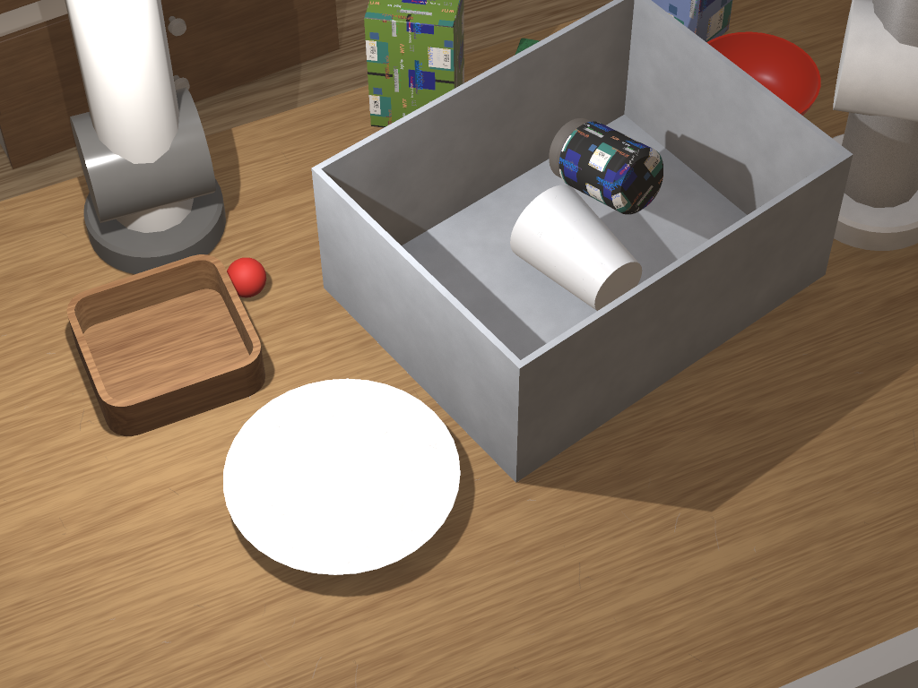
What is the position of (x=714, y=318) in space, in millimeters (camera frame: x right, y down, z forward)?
(240, -24, 1693)

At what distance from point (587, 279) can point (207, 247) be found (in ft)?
1.27

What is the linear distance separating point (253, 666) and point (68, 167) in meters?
1.49

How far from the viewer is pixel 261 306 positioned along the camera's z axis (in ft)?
5.82

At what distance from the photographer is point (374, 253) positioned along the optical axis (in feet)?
5.37

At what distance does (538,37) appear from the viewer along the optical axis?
6.618 feet

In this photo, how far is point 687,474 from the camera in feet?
5.40

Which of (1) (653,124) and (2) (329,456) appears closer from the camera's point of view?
(2) (329,456)

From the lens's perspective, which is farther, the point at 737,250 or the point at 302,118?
the point at 302,118

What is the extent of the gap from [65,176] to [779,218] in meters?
1.50

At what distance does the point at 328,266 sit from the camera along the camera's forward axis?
1749 mm

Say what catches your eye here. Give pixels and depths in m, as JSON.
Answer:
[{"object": "jar", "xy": [606, 165], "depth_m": 1.700}, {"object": "cup", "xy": [574, 247], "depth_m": 1.718}]

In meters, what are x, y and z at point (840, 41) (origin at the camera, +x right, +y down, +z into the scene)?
(0.426, -0.338, 2.009)

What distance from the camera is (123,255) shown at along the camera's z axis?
1779 mm

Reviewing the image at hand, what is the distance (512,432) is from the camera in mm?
1590

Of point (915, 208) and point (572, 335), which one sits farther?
point (915, 208)

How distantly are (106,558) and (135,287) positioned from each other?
0.29m

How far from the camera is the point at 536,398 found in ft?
5.13
